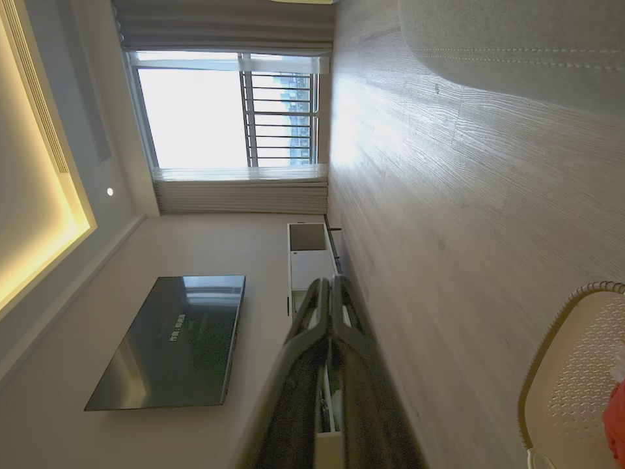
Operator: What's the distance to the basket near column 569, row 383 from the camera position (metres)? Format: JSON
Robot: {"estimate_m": 0.41}
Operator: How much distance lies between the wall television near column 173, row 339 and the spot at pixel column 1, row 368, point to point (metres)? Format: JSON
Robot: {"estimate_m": 1.04}
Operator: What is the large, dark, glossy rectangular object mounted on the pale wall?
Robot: It is a flat-screen television.
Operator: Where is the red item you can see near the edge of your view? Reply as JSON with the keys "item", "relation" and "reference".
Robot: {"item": "red item", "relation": "in", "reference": "beige basket with small holes"}
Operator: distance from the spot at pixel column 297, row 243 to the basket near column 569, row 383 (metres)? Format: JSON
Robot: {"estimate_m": 2.13}
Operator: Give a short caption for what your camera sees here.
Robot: Sideways view of a bright living room
